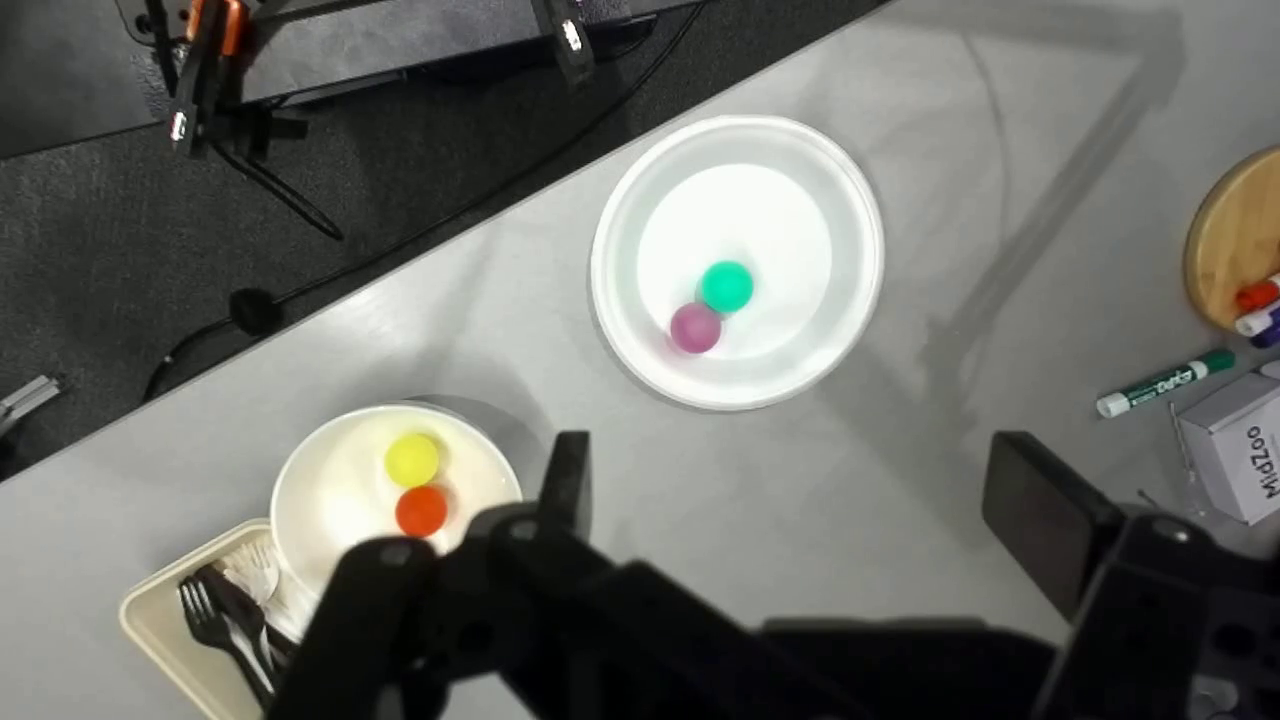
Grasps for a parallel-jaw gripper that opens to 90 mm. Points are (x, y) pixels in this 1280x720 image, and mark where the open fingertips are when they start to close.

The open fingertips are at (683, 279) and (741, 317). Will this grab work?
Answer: Yes

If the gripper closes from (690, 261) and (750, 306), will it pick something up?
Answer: Yes

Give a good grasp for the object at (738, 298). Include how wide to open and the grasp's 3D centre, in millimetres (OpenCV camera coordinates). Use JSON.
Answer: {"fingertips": [[681, 283], [735, 324]], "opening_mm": 55, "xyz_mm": [51, -45, 567]}

